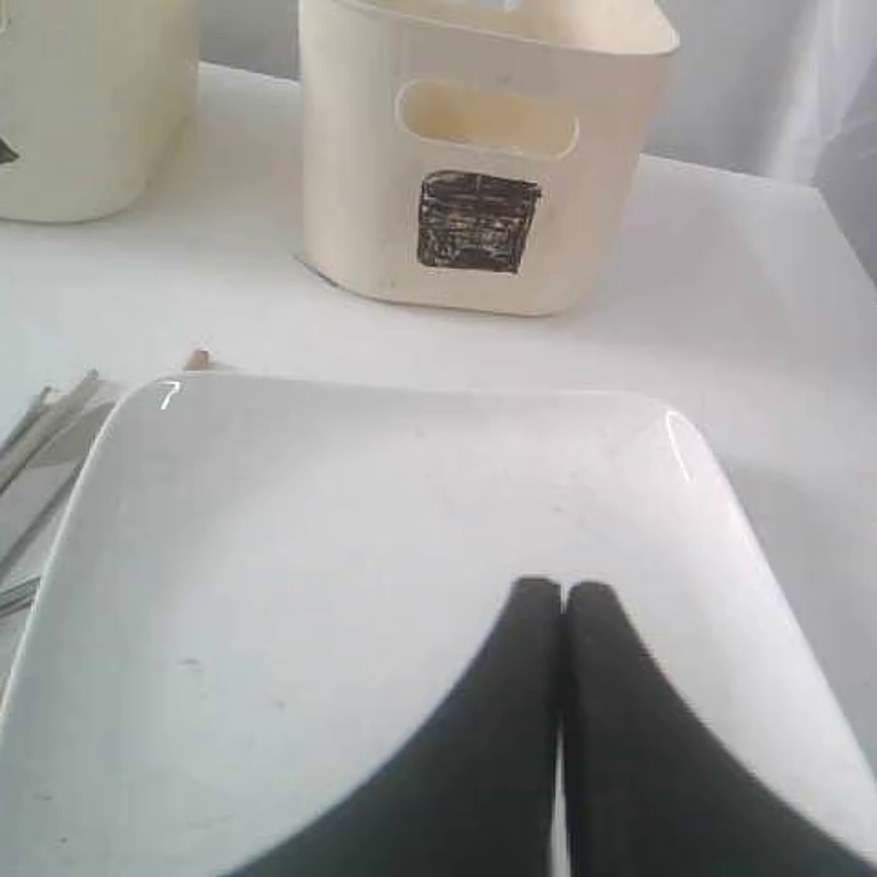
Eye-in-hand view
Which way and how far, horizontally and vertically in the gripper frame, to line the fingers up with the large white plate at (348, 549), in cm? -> left: 7.8 and down: 9.8
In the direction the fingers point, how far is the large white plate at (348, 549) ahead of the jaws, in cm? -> 19.8
